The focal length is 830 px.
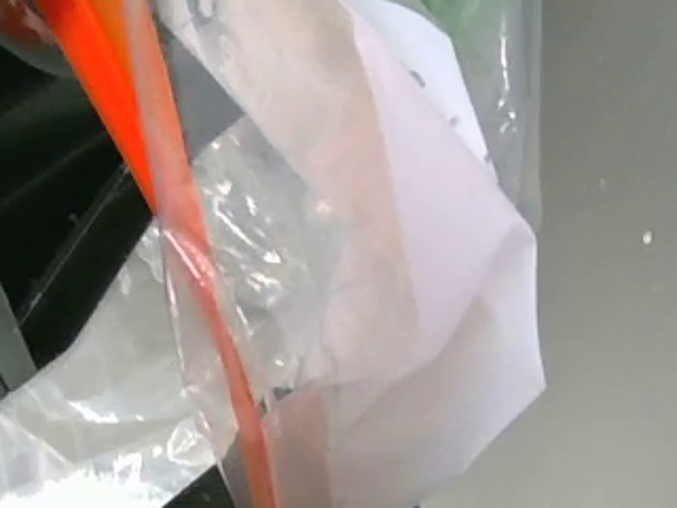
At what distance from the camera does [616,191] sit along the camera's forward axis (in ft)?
0.627

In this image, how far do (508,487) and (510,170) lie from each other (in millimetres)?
93

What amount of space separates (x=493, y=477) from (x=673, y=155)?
102 millimetres

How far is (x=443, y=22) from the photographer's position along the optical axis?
19.1 centimetres

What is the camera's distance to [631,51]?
179mm

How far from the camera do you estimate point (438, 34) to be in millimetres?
192

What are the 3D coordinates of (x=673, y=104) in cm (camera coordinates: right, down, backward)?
(7.2, -3.2, -18.0)

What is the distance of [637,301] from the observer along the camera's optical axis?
7.85 inches

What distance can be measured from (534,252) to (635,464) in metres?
0.065

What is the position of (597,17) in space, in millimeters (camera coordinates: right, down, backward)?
(55, -50, -178)

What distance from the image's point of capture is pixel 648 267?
0.195 m

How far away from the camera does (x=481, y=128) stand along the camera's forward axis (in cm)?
19.7

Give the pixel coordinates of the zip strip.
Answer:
(161,164)

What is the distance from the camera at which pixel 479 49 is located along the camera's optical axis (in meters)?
0.190
